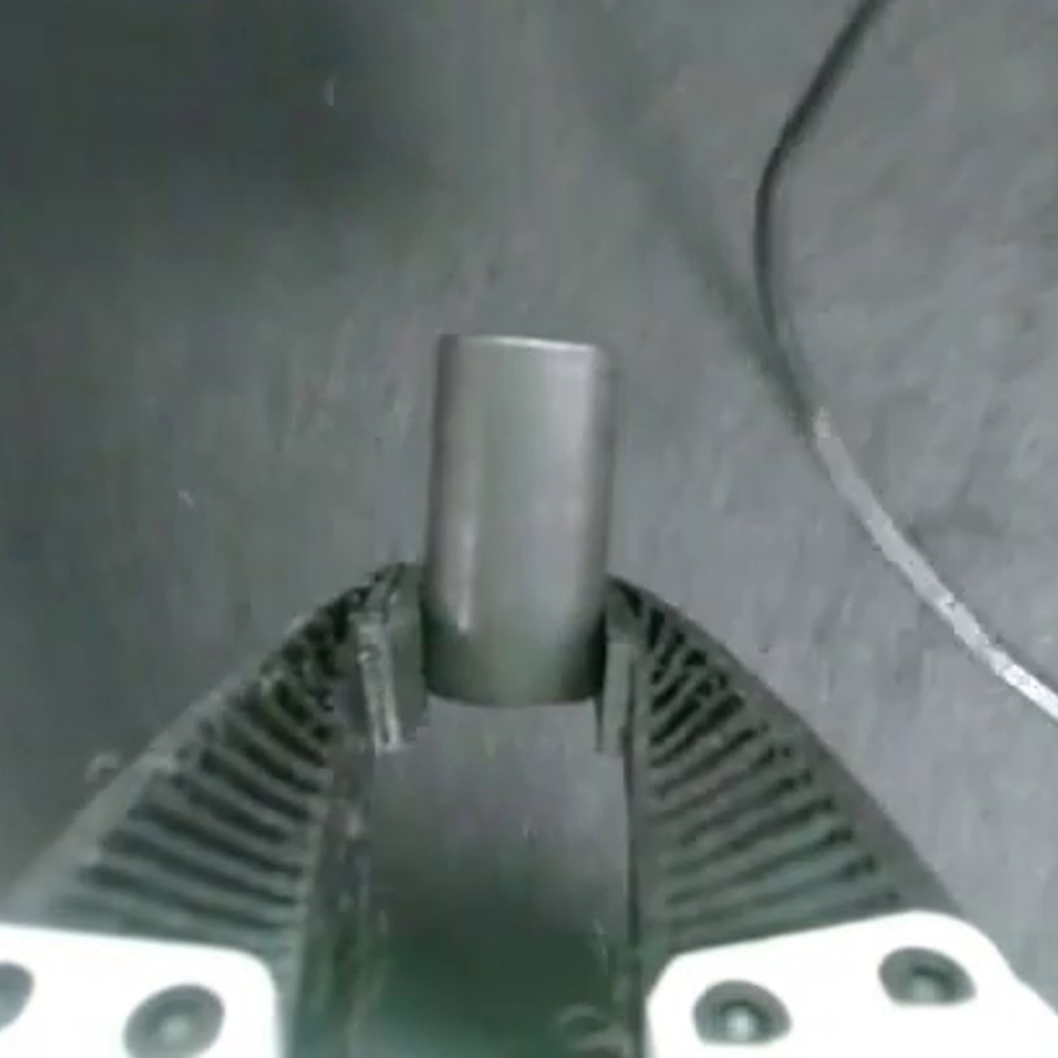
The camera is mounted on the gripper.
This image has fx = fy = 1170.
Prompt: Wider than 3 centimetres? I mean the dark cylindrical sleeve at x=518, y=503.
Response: No

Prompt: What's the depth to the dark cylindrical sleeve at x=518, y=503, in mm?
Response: 118

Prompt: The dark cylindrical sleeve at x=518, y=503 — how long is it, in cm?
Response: 3.8

